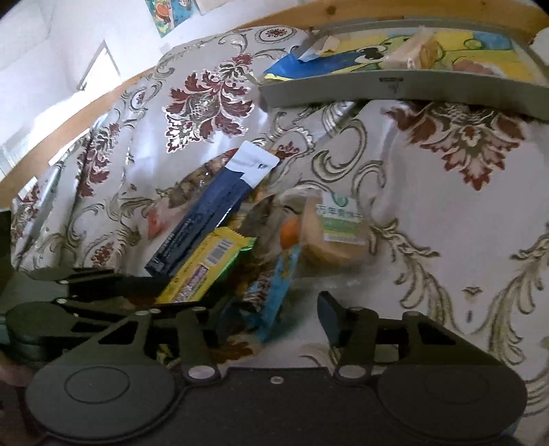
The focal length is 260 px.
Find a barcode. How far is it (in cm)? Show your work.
Location: (223, 245)
Endpoints: (209, 262), (228, 240)
Size in the image = sqrt((228 - 209)^2 + (262 - 240)^2) = 29 px
Physical size ≈ 2.3 cm
Depth = focal length * physical size / size in the image = 260 * 2.3 / 29 = 20.6 cm
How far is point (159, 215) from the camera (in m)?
0.265
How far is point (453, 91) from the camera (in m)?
0.158
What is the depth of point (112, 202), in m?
0.317
